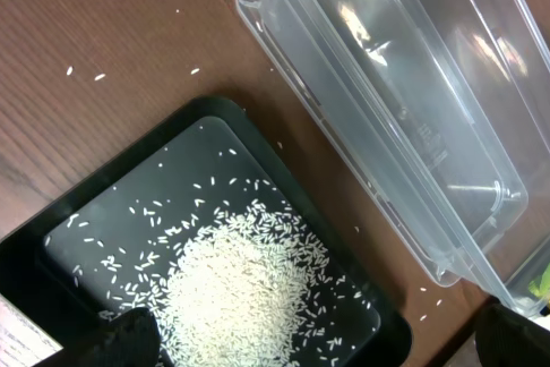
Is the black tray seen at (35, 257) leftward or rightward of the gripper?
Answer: left
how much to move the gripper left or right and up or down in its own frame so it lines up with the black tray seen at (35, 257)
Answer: 195 millimeters left, then 79 millimeters down
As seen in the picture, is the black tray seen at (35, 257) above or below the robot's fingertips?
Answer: above
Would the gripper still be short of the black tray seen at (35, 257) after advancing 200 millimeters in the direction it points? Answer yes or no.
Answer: no
